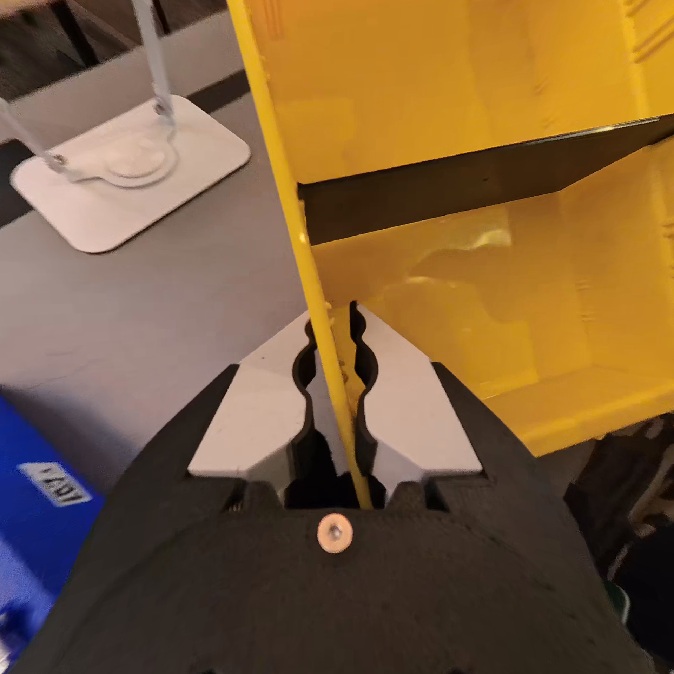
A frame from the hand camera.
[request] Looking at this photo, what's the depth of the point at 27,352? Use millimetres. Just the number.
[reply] 252
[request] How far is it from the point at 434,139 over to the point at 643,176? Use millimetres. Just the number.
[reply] 117
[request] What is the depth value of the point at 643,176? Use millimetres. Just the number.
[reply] 157
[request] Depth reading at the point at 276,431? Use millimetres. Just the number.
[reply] 72
